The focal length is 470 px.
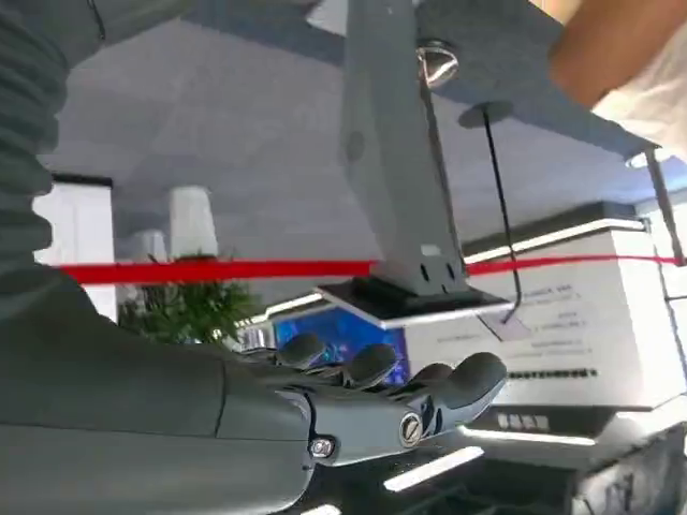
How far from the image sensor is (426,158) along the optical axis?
4.681 ft

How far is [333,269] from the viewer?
1412 millimetres

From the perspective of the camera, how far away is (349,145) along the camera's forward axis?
1.476 meters

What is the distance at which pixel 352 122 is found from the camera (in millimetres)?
1463
